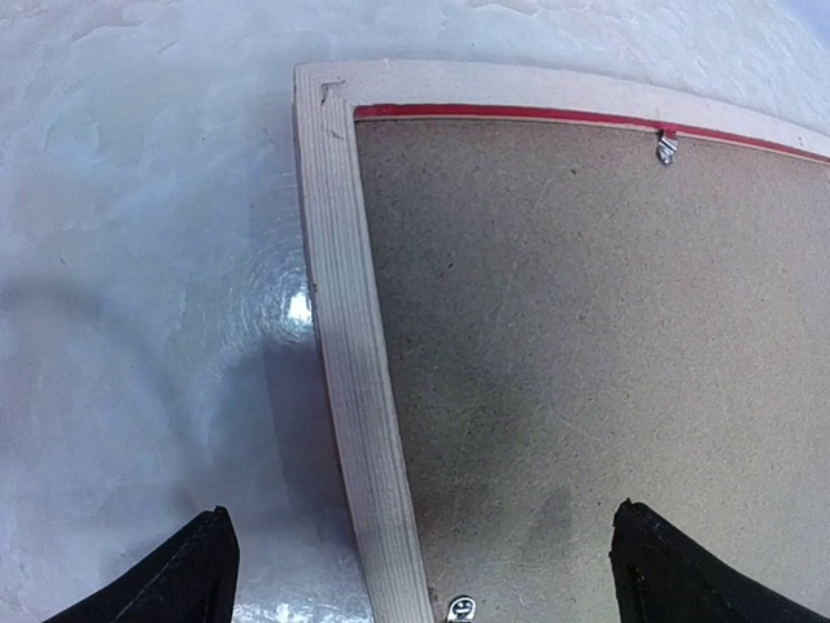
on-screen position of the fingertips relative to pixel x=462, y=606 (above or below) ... above
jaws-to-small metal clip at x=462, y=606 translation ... 1cm to the right; 4cm down; 0cm forward
